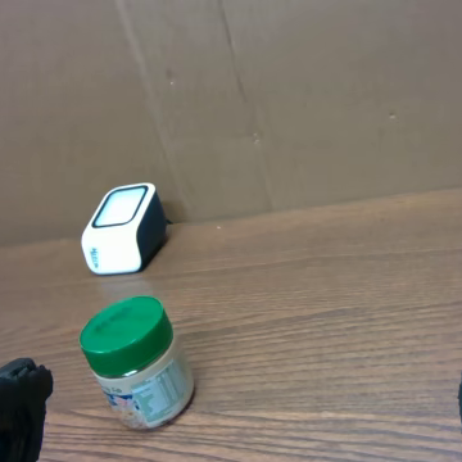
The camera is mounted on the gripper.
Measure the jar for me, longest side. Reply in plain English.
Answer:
It comes to about 0.100 meters.
